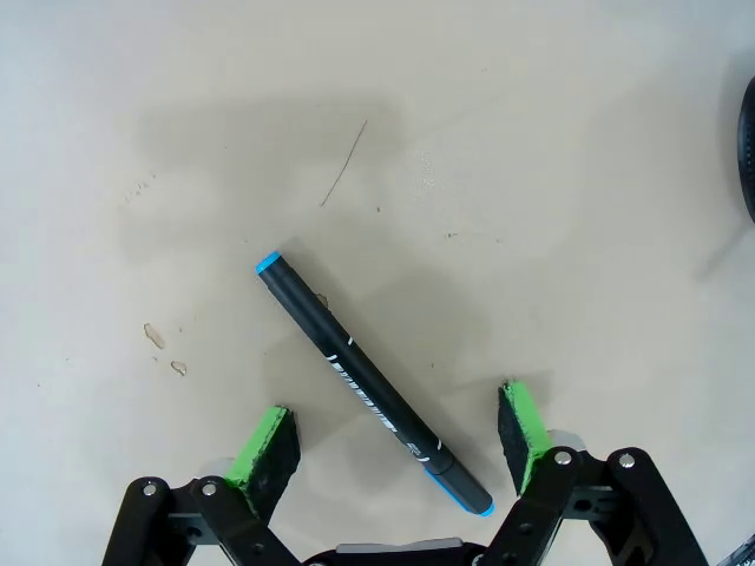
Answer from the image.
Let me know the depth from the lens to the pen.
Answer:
5.3 inches
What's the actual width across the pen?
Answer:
0.4 inches
